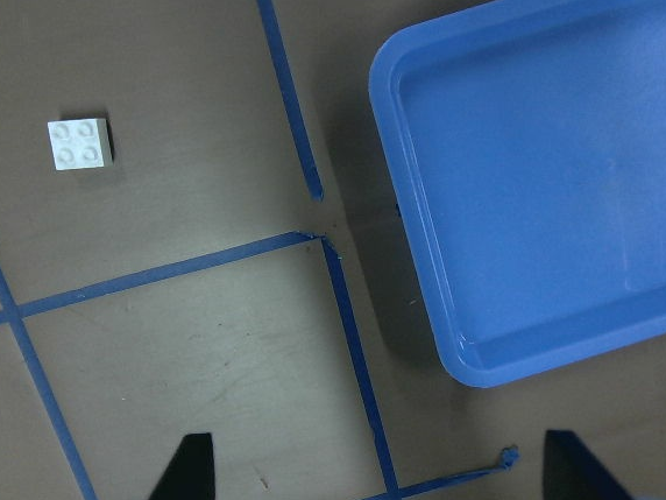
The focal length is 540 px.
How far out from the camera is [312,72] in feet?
1.238

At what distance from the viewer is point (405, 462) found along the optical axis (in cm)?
45.7

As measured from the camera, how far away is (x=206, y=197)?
15.51 inches

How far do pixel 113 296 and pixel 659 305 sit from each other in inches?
16.57

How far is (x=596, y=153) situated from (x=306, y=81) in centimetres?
22.3

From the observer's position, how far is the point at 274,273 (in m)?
0.411

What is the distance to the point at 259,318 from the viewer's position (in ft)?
1.373

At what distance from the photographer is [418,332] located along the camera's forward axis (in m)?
0.429

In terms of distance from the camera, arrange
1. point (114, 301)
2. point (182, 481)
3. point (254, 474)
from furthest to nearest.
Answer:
point (254, 474)
point (114, 301)
point (182, 481)

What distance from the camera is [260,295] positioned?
0.414 metres

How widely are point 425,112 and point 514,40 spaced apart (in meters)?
0.079

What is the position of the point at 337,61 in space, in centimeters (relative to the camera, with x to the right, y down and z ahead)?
(0.3, -13.3, 37.6)

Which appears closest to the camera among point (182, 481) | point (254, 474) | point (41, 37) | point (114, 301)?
point (182, 481)

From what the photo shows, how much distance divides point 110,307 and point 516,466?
1.183ft

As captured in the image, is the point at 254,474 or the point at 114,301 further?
the point at 254,474

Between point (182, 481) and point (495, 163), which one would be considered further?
point (495, 163)

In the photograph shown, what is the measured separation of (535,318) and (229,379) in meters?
0.248

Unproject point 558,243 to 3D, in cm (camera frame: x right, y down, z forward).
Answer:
(17.6, -0.5, 41.7)

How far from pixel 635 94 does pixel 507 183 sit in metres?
0.113

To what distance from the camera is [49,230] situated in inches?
15.46

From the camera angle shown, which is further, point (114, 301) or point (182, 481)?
point (114, 301)

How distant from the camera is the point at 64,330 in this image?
0.411 meters

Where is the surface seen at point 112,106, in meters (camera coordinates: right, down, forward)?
(-0.153, -0.100, 0.375)
